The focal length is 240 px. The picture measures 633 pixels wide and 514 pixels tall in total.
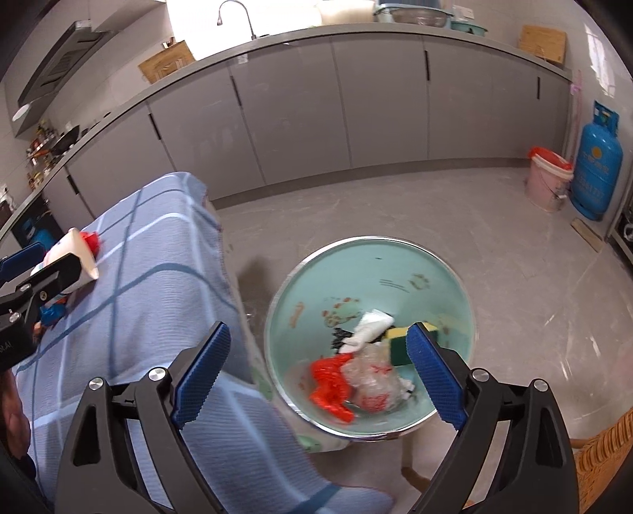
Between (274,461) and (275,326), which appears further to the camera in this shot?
(275,326)

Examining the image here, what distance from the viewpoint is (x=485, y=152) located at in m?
1.03

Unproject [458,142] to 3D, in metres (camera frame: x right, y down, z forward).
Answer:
(0.728, -0.608, 1.001)

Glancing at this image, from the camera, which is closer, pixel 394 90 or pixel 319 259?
pixel 319 259

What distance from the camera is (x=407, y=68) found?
2.452 ft

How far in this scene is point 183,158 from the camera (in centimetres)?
97.8

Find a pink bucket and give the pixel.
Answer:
[547,182]

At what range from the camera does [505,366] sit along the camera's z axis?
0.46 meters

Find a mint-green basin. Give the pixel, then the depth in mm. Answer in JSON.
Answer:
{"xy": [395, 272], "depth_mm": 312}

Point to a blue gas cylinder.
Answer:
(597, 166)

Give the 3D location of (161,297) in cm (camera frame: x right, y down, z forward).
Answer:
(-12.2, 2.9, 16.1)

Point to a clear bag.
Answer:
[372, 379]

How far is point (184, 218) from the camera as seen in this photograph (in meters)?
0.27

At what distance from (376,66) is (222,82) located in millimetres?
639

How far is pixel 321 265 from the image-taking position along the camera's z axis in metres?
0.29

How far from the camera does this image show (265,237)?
3.281 feet

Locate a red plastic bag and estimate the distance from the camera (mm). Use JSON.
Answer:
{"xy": [330, 379], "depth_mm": 277}

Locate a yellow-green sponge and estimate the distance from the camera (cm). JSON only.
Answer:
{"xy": [400, 344], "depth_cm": 29.3}

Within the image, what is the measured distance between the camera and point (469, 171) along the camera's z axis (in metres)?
1.09

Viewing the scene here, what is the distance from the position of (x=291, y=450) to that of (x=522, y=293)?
0.82m

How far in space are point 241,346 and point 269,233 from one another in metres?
0.84

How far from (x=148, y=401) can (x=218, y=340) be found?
46 millimetres

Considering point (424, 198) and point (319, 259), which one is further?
point (424, 198)
